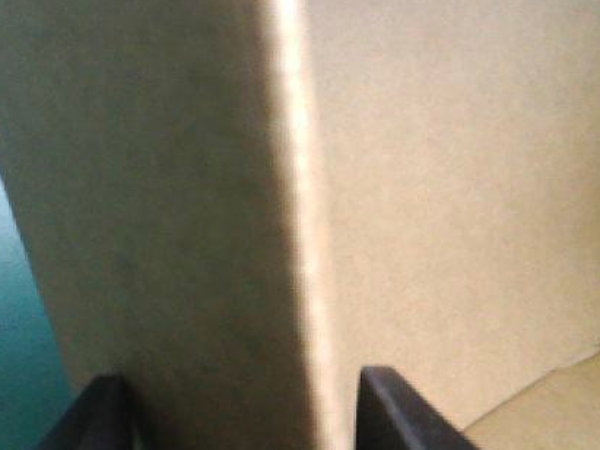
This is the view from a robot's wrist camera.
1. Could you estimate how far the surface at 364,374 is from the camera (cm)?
11.4 cm
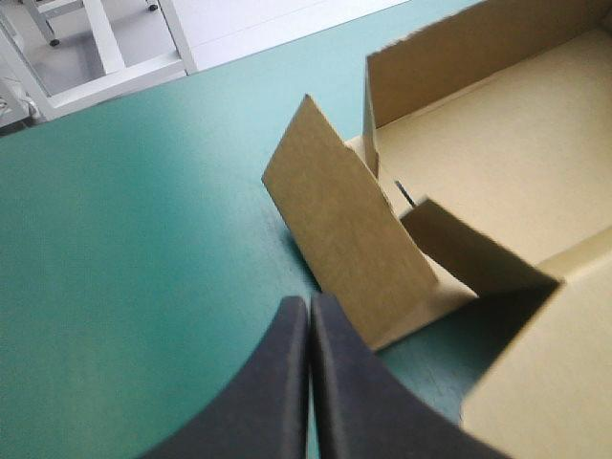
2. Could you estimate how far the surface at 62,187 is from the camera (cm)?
53.8 cm
